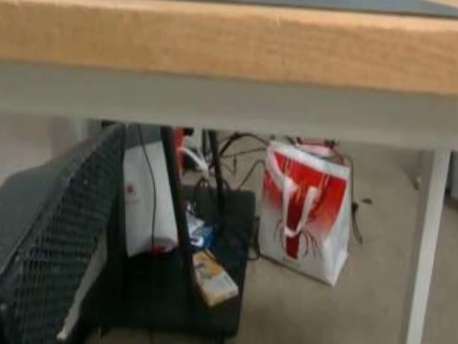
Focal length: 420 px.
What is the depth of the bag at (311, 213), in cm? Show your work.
Actual size ≈ 29.9 cm
Opposite edges: (261, 209), (350, 217)
Apparent size = √((350 - 261)² + (217 - 209)²) = 89 px
Depth = focal length × actual size / apparent size = 420 × 29.9 / 89 = 141.1 cm
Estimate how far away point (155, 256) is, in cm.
130.0
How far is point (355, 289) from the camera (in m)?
1.381
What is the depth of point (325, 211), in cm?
132.3
